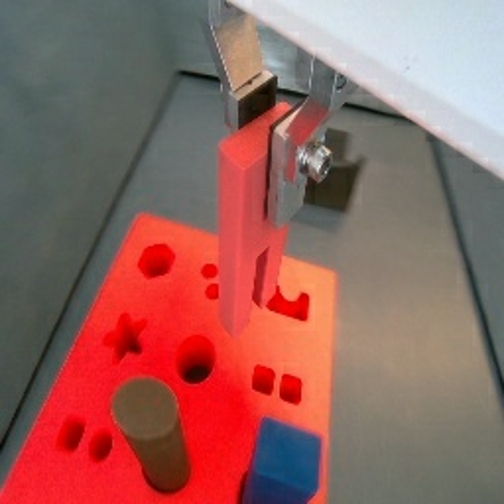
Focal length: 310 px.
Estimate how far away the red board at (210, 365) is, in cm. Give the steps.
Physical span: about 23.6 cm
Endpoints: (67, 358), (332, 371)
Apparent span = sqrt((332 - 67)^2 + (371 - 358)^2) = 265 px
Depth = focal length * physical span / apparent span = 310 * 23.6 / 265 = 27.6 cm
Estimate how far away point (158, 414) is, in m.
0.155
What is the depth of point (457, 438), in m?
0.309
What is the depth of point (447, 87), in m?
0.061
